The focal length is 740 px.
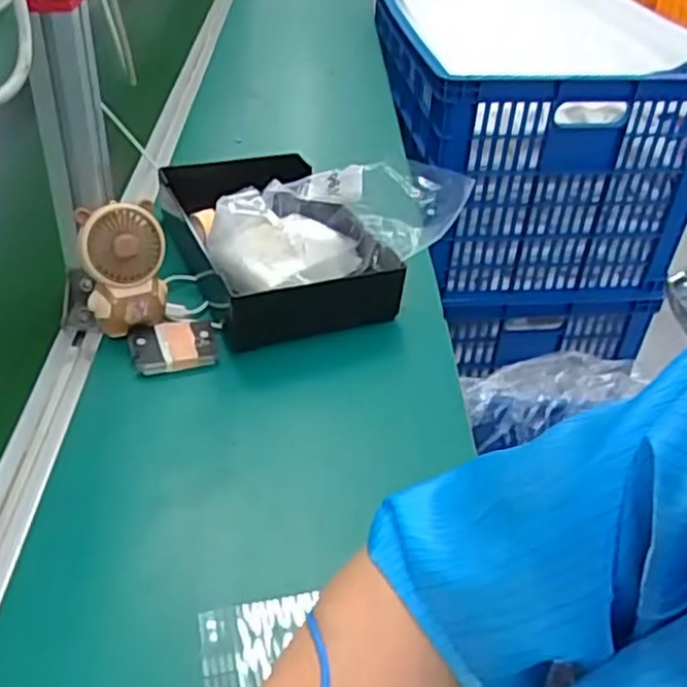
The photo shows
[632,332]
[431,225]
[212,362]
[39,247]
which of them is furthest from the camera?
[632,332]

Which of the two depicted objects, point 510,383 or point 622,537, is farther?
point 510,383

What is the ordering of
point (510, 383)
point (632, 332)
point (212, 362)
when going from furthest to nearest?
1. point (632, 332)
2. point (510, 383)
3. point (212, 362)

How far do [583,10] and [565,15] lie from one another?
3.5 centimetres

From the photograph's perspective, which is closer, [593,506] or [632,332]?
[593,506]

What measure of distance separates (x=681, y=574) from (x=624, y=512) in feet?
0.09

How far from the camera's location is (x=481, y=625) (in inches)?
12.01

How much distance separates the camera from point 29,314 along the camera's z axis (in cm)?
99.0

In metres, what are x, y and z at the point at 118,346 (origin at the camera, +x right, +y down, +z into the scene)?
(-0.185, 0.002, 0.606)

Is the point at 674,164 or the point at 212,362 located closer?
the point at 212,362

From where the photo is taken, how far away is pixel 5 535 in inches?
18.25

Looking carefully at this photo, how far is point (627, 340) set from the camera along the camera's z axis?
4.513 feet

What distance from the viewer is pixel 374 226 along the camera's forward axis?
710mm

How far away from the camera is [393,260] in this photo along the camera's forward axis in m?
0.66

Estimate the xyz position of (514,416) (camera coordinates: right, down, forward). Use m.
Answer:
(0.183, 0.078, 0.817)

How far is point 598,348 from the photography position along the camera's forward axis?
1.39 metres

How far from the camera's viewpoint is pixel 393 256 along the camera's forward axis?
2.171 feet

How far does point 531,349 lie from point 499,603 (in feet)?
3.70

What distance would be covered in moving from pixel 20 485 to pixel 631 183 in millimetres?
1061

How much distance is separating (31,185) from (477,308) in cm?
76.0

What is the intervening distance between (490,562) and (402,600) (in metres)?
0.06

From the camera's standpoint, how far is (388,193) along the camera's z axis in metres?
0.71

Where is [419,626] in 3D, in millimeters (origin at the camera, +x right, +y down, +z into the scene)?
(34, 127, 345)
